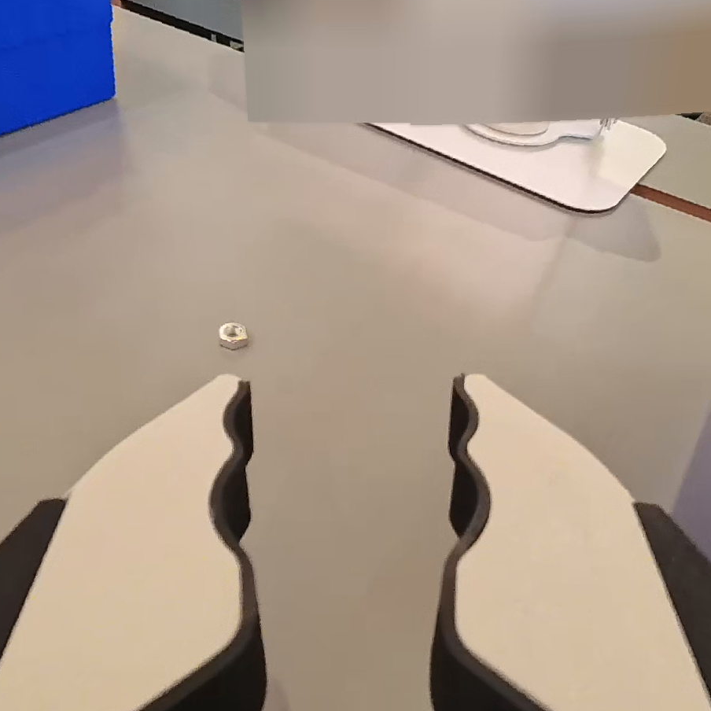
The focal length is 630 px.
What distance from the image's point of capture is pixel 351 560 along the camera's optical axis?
0.24 metres

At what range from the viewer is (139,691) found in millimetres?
62

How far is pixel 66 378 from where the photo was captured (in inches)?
11.42

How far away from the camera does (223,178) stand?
17.16 inches

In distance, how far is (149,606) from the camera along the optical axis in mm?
72

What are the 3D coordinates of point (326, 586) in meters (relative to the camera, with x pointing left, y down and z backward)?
(0.011, 0.087, -0.226)

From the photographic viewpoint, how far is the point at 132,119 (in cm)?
48.4

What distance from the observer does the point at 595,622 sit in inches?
2.79

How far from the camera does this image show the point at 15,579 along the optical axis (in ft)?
0.25

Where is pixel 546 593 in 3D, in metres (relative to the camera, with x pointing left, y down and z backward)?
(-0.023, 0.029, -0.075)

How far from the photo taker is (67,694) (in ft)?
0.20
